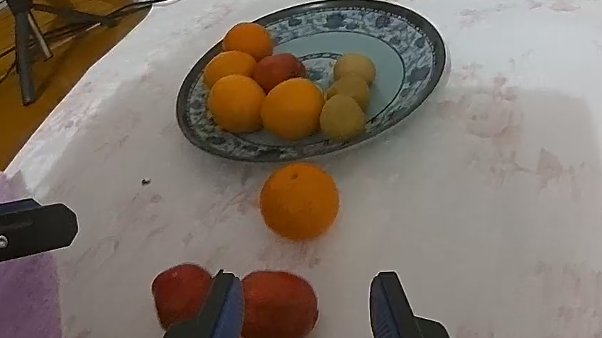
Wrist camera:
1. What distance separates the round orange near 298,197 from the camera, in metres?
about 0.187 m
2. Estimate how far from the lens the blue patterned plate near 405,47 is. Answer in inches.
about 11.0 in
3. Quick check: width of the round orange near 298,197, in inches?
about 1.4 in
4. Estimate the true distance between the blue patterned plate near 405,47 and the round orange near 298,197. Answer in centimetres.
about 14.9 cm
